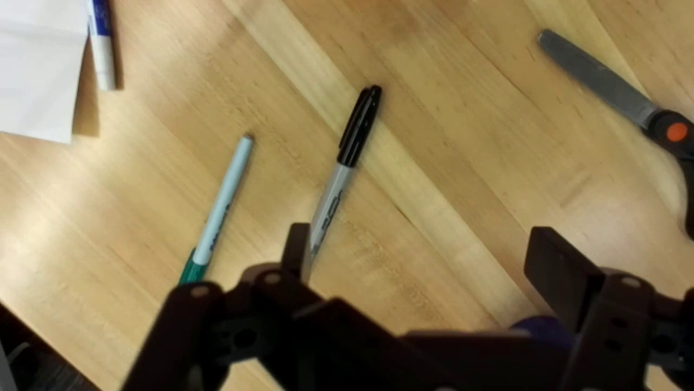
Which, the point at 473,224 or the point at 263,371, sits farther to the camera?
the point at 263,371

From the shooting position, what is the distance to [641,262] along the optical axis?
26.6 cm

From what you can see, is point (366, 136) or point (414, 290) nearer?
point (366, 136)

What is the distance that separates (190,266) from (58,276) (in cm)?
9.7

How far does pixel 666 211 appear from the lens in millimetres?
257

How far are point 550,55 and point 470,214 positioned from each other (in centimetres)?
10.6

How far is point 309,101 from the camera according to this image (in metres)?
0.244

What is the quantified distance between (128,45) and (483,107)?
0.217 m

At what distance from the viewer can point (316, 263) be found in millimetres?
269

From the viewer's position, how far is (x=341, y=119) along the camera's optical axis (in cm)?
24.7

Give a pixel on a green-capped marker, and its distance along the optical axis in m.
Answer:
[223, 201], 0.249 m

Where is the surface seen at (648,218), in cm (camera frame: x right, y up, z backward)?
(19.5, -1.5, -25.9)

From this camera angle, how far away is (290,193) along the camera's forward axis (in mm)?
258

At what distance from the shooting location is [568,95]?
0.241 metres

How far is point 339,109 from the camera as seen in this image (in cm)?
24.5

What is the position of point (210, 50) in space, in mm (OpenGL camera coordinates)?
(-82, 87, -238)

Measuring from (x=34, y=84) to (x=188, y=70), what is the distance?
0.304 ft

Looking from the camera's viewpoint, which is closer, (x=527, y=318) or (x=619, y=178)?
(x=619, y=178)
